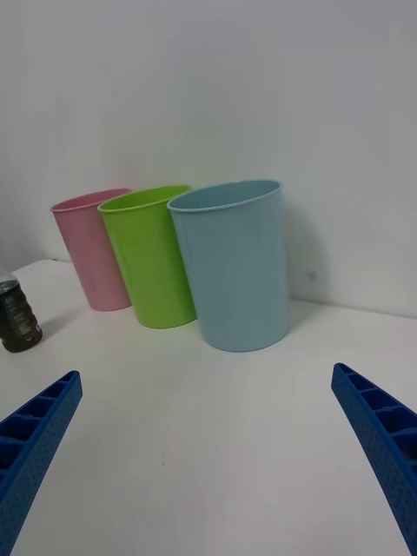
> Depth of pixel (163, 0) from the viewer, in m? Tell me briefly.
The camera's distance to pixel (163, 0) comes out to 0.520 m.
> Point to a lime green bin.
(150, 257)
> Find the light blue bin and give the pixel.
(237, 266)
